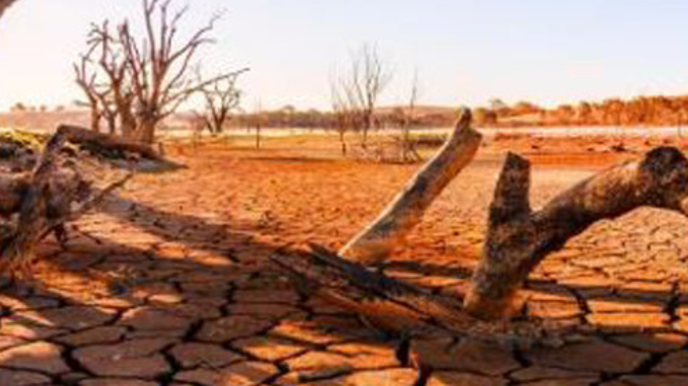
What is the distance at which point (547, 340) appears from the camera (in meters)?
3.52

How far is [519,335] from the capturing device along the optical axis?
3503mm

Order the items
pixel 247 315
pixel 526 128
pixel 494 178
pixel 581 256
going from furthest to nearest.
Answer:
pixel 526 128 → pixel 494 178 → pixel 581 256 → pixel 247 315

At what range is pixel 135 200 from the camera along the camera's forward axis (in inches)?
358

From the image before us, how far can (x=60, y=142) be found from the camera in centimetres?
480

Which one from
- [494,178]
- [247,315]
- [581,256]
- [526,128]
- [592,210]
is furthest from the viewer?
[526,128]

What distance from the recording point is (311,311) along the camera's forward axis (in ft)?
13.5

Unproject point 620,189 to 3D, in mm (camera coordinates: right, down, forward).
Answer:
(1028, -13, 3044)

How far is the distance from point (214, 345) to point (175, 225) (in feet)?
12.4

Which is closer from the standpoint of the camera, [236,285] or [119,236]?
[236,285]

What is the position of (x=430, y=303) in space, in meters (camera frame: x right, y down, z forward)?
(0.37, 0.47, 3.54)

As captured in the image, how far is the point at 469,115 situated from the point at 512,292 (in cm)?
215

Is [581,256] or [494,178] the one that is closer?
[581,256]

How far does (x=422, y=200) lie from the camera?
5.58 metres

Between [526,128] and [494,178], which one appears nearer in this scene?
[494,178]

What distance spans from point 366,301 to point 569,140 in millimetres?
20916

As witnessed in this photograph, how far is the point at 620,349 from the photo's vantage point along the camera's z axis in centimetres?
350

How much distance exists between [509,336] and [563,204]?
1.98 feet

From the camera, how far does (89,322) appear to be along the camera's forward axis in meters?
3.88

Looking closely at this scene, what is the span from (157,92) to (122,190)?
939 cm

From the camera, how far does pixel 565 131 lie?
95.2 ft

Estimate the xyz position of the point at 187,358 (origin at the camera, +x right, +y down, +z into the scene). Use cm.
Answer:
(-61, 66, 336)

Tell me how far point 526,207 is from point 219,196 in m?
6.72
